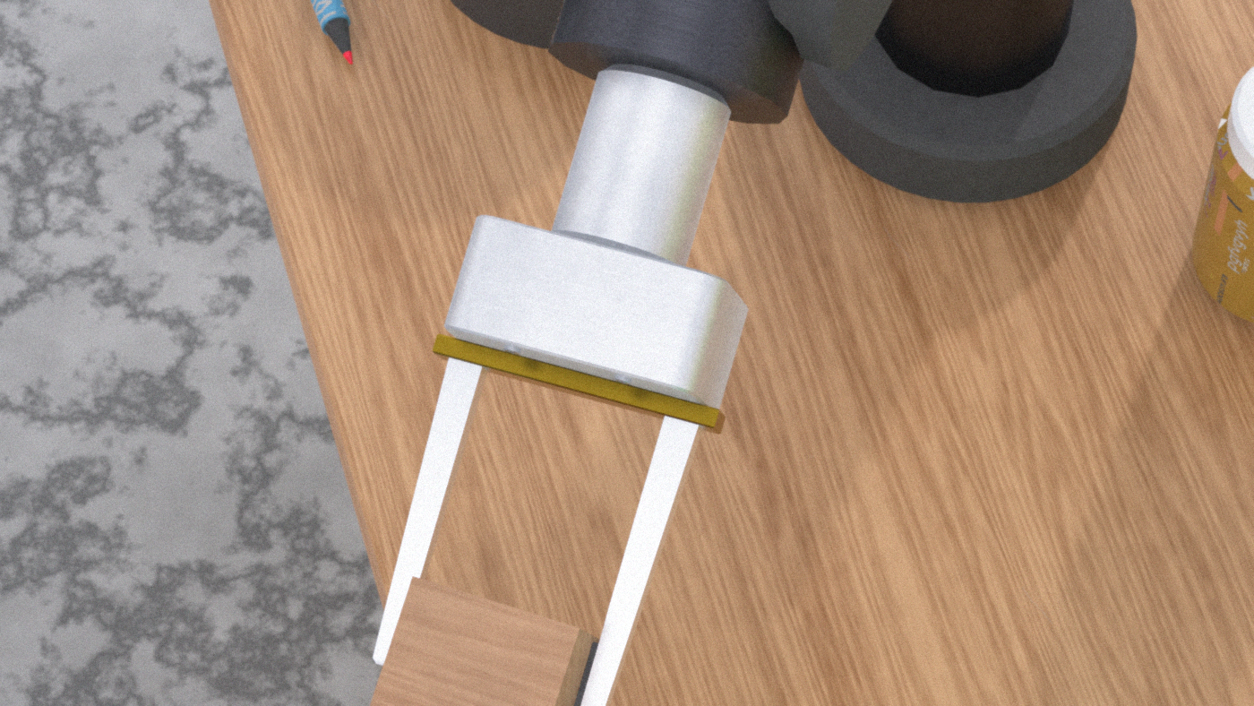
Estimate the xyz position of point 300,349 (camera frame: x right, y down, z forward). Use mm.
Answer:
(-182, -2, 2242)

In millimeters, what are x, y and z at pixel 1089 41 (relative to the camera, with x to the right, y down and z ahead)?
(173, -116, 1509)

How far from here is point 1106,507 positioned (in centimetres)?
144.0

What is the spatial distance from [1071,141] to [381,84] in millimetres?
263

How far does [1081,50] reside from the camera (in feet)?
4.943

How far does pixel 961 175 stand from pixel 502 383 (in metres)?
0.187

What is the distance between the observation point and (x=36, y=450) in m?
2.205

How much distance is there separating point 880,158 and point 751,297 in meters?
0.072

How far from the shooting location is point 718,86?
3.857ft

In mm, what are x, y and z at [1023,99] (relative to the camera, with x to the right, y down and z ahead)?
(147, -94, 1494)

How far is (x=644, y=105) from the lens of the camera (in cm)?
117.3

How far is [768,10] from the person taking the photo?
116.9cm

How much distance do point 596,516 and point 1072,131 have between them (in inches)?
9.10

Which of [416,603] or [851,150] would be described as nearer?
[416,603]

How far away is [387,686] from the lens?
1152 mm

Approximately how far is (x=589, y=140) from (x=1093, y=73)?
14.64 inches

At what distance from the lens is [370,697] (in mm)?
2125

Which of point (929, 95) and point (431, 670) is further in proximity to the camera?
point (929, 95)

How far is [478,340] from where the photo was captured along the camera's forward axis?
1174 millimetres

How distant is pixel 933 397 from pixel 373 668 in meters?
0.730
